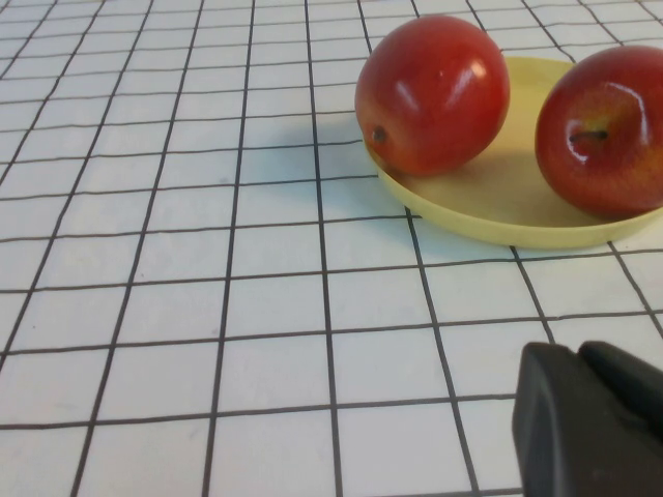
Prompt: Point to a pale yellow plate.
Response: (x=497, y=207)

